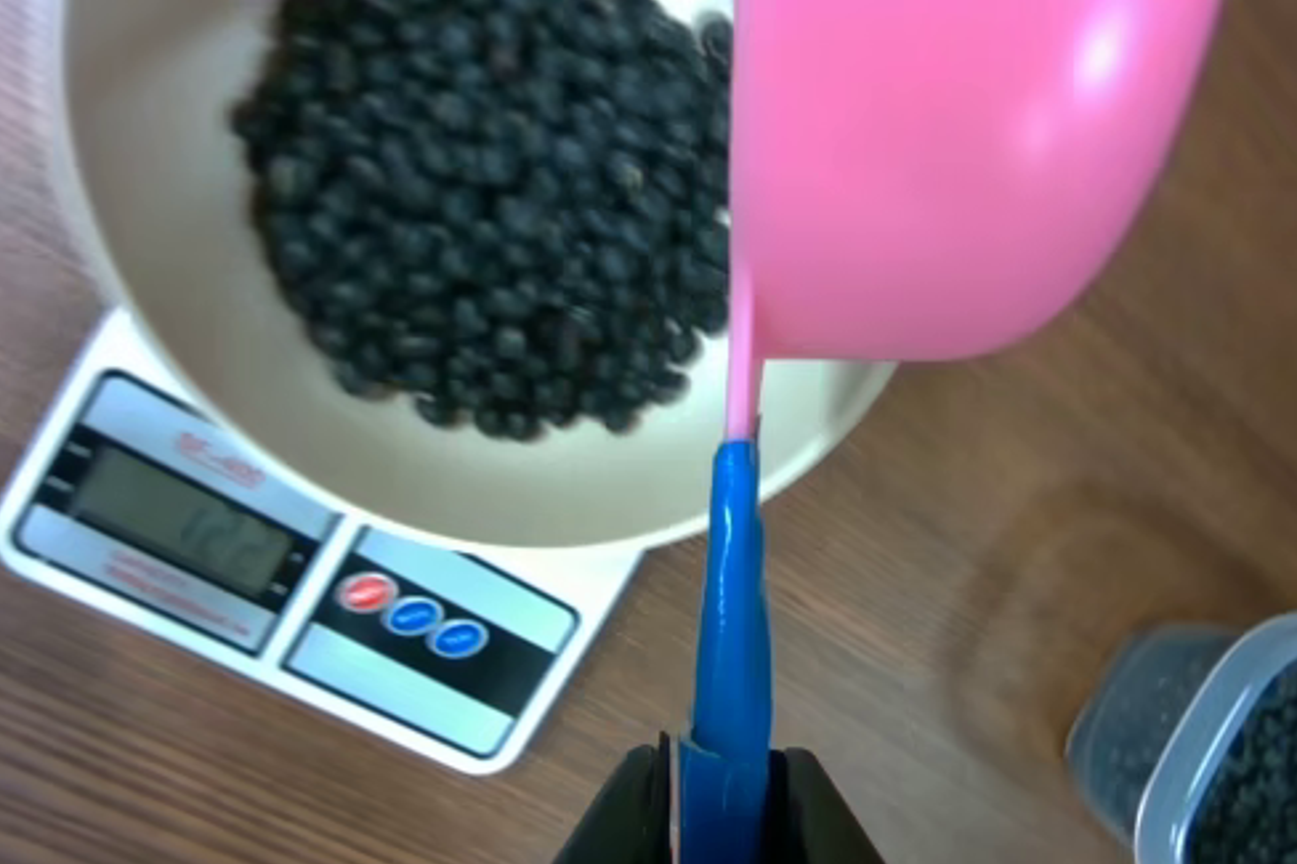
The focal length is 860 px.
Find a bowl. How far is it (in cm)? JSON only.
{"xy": [152, 62], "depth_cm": 16.0}
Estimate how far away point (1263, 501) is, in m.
0.353
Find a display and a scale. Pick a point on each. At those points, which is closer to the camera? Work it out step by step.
Display: pixel (134, 498), depth ~ 22.5 cm
Scale: pixel (423, 636), depth ~ 24.9 cm
Compare the depths: 22.5 < 24.9
Answer: display
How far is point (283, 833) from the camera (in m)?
0.265
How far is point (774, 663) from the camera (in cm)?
30.3
